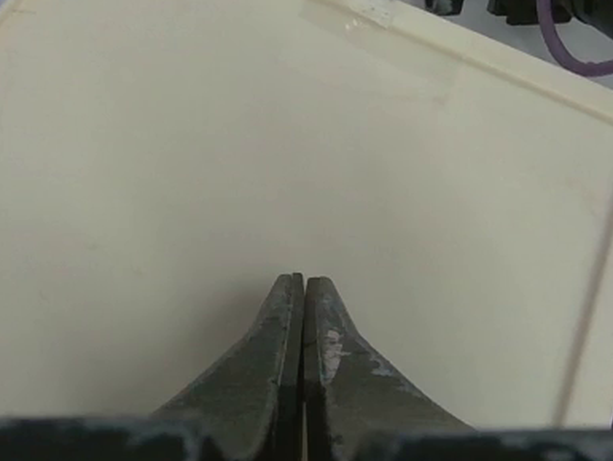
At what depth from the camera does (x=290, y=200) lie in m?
0.164

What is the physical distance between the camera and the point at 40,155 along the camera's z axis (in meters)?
0.164

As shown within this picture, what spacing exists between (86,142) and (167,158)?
0.066 ft

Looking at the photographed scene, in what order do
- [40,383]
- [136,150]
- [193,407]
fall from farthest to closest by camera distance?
[136,150] > [40,383] > [193,407]

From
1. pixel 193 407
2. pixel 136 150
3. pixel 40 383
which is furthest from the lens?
pixel 136 150

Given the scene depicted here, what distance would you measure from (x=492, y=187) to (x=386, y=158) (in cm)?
2.7

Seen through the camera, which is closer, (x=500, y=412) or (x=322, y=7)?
(x=500, y=412)

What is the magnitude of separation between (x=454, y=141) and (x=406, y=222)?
2.7 cm

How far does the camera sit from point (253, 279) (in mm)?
157

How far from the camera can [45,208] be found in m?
0.159

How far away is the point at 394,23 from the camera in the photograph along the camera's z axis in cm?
18.6

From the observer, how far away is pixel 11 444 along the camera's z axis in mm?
33

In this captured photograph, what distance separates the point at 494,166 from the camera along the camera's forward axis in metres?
0.172

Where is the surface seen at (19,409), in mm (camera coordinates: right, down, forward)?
(-59, 37, 143)

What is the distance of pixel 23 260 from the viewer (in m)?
0.155

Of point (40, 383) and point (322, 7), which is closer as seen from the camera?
point (40, 383)

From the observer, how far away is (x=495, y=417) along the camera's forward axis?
14.8cm

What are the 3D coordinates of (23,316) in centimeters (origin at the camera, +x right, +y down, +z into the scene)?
(-6.1, 1.8, 15.0)

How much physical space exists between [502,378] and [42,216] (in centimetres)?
11.0

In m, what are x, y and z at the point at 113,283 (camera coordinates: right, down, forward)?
(-0.043, 0.012, 0.154)

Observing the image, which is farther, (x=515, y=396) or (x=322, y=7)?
(x=322, y=7)

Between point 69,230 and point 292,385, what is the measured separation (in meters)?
0.085

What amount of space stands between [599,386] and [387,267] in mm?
53
